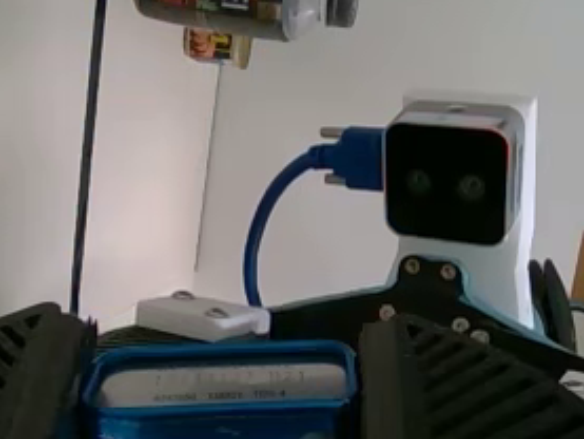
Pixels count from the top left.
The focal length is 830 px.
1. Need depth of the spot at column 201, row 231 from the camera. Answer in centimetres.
Approx. 86.2 cm.
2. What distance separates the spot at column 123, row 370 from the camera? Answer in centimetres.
Approx. 11.3 cm.
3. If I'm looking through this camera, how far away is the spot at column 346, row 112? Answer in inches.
Approx. 32.6 in.
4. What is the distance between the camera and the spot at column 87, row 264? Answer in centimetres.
Approx. 60.4 cm.
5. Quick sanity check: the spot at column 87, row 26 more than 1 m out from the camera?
No.
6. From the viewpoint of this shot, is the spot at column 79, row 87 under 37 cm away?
No.
